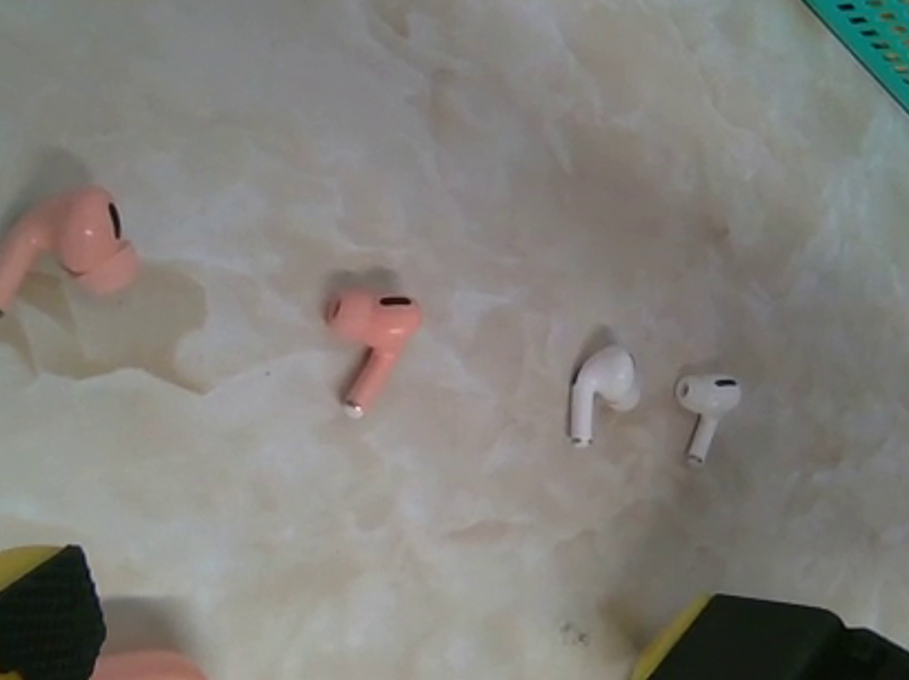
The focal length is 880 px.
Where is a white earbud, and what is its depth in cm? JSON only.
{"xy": [610, 372], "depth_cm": 27.1}
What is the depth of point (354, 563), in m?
0.218
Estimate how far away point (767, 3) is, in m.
0.371
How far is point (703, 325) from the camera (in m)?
0.322
